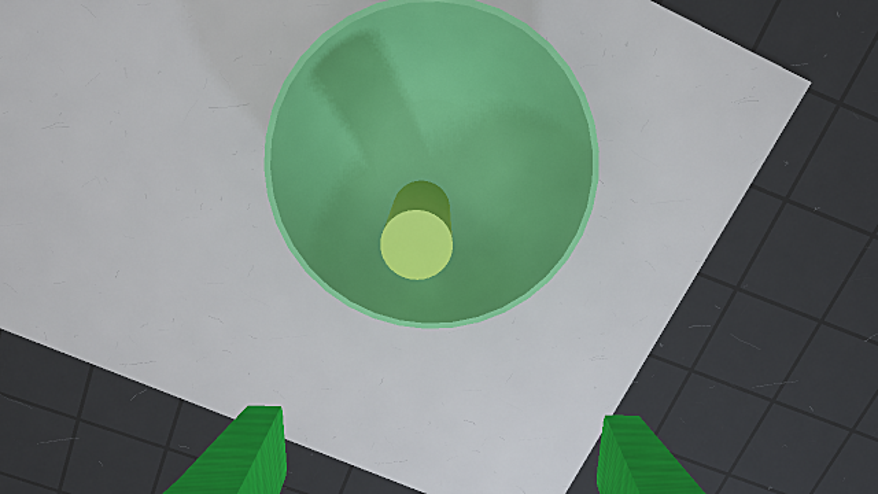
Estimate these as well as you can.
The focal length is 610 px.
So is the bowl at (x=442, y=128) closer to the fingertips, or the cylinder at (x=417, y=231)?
The cylinder.

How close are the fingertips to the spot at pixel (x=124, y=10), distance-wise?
305 millimetres, roughly.

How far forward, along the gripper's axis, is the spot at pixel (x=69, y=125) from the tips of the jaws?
That'd be 230 millimetres.

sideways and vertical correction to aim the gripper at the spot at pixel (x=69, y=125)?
Adjust 210 millimetres to the left and 37 millimetres up.

